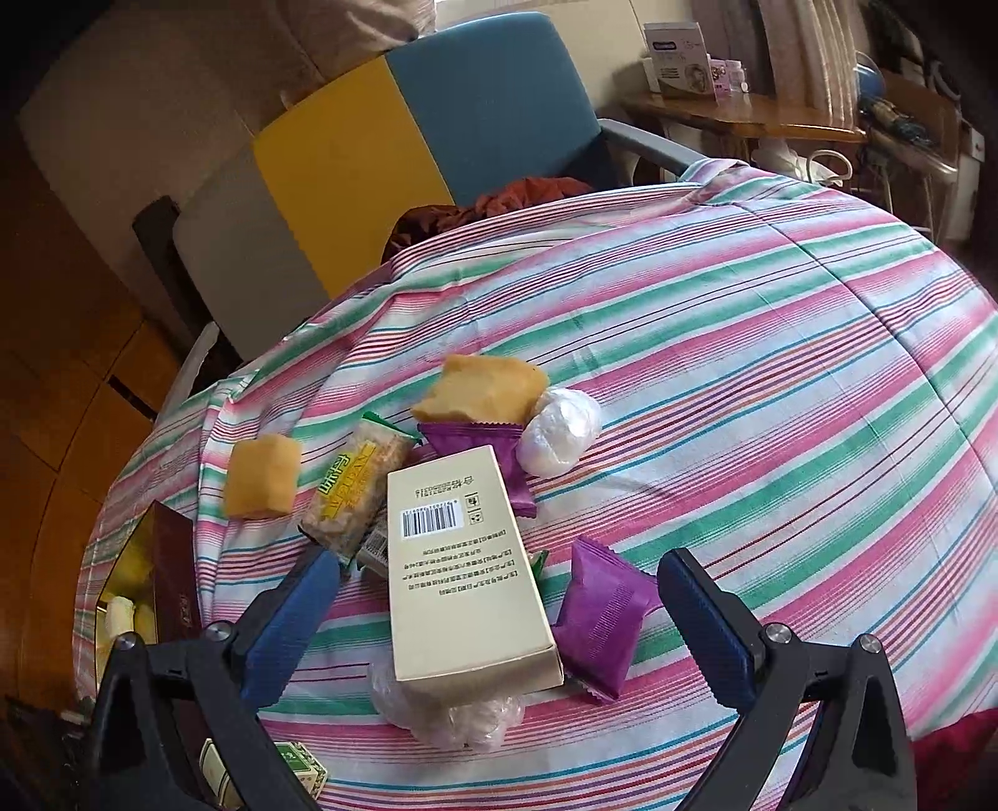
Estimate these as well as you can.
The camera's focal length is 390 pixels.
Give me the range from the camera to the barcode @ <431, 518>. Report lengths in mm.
approx. 145 mm
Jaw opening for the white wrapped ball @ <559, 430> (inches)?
approx. 1.3 in
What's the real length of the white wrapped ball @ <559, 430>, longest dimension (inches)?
approx. 2.1 in
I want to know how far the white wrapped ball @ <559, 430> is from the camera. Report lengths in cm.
approx. 19.0 cm
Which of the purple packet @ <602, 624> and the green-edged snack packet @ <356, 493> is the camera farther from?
the green-edged snack packet
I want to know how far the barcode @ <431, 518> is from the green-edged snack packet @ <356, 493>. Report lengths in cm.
approx. 11.5 cm
